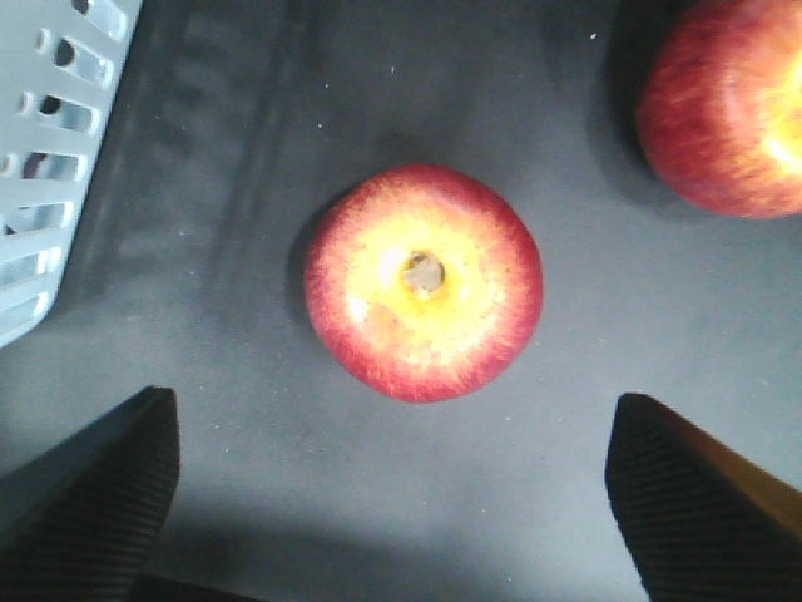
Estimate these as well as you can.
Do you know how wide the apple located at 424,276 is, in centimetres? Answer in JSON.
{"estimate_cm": 7.6}
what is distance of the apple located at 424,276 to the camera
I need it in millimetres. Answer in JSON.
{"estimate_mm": 187}
